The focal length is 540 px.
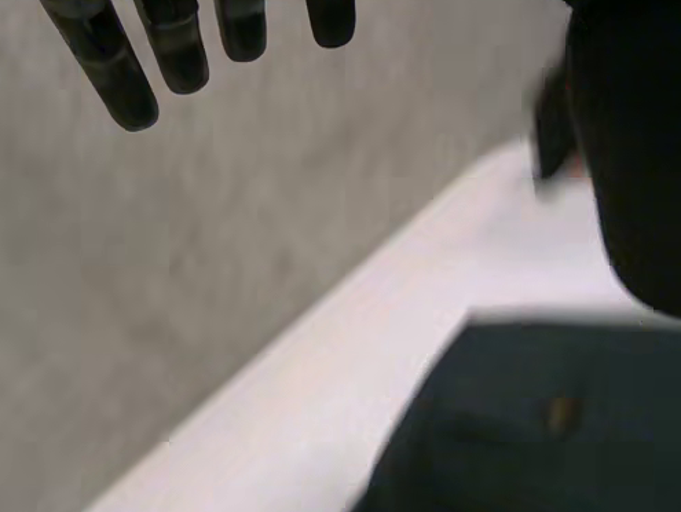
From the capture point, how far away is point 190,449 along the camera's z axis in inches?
21.48

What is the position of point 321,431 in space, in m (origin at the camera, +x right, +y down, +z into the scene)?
(-0.016, 0.143, 0.443)

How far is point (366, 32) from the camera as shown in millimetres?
793

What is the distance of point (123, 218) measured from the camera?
592 millimetres

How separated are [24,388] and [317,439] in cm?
30.9

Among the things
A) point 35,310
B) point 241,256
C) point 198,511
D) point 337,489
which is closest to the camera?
point 337,489

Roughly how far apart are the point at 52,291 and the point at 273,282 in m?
0.249

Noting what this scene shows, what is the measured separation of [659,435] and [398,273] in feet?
1.326

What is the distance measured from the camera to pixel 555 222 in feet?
1.780

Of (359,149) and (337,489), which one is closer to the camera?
(337,489)

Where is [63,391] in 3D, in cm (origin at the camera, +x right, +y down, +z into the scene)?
(-28.2, 13.8, 55.2)

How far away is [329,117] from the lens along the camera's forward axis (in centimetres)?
75.0

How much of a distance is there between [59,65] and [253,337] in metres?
0.371

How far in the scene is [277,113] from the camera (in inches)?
27.72

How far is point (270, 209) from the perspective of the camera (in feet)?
2.273

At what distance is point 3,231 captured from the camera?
529 mm

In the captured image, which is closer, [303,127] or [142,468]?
[142,468]

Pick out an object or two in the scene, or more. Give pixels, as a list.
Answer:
- garment (593, 465)
